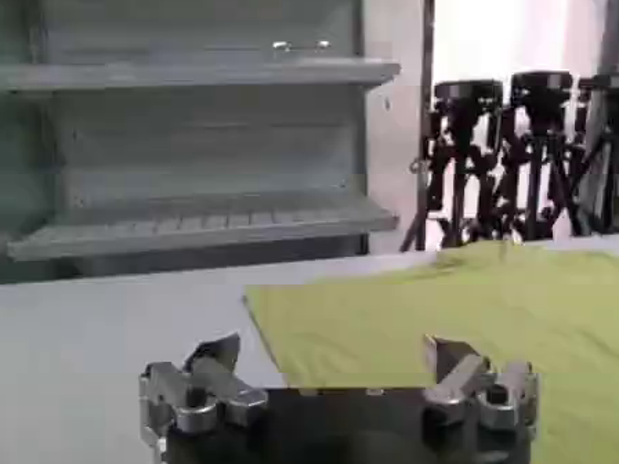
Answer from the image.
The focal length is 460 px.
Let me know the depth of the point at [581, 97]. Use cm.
Its depth is about 152.0 cm.
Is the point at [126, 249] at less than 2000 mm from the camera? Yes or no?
yes
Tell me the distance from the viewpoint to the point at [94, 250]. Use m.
It's about 1.024 m away.
